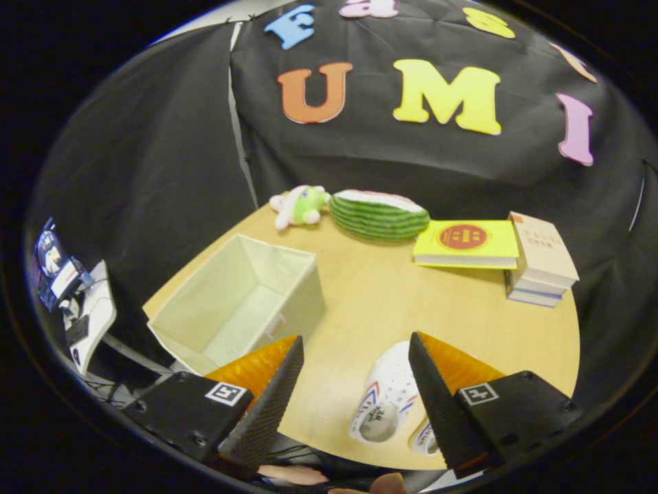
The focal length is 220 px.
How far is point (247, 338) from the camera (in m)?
0.369
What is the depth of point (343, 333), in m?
0.401
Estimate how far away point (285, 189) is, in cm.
93.1
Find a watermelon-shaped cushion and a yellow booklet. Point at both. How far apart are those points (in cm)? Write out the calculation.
Watermelon-shaped cushion: pixel (380, 217), depth ≈ 54.6 cm
Yellow booklet: pixel (459, 244), depth ≈ 51.0 cm
Offset in the image plane ≈ 21.1 cm
Depth offset = 54.6 - 51.0 = 3.6 cm
Distance = sqrt(offset in the image plane^2 + depth offset^2) = sqrt(21.1^2 + 3.6^2) = 21.4 cm
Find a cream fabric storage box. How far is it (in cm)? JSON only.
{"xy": [246, 302], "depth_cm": 44.5}
